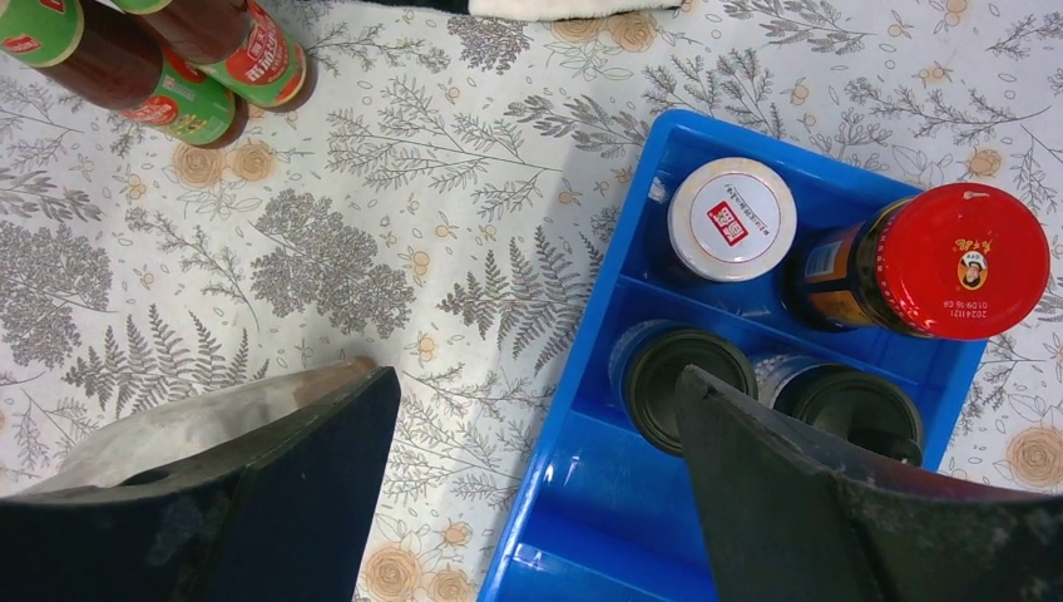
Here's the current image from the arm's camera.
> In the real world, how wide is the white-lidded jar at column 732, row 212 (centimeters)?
6.2 centimeters
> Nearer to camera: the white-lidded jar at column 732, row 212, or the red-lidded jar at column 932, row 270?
the red-lidded jar
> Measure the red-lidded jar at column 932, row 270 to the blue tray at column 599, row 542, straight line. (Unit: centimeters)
24.4 centimeters
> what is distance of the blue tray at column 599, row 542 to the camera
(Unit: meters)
0.350 meters
